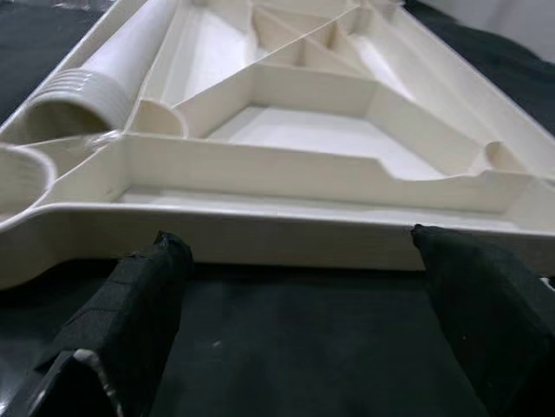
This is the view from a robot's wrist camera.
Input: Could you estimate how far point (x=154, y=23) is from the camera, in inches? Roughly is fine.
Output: 11 in
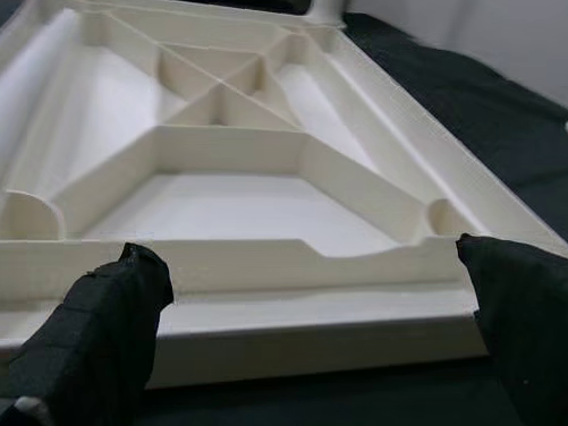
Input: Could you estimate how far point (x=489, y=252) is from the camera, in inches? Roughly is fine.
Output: 4 in
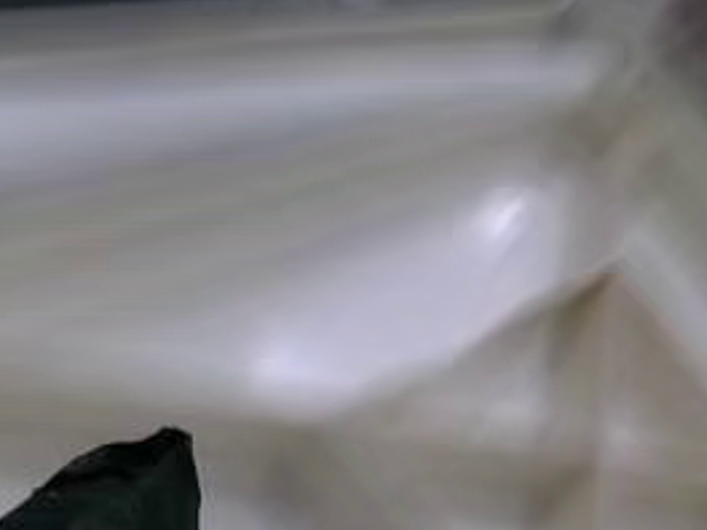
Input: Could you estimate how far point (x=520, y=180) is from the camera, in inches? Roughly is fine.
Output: 15 in
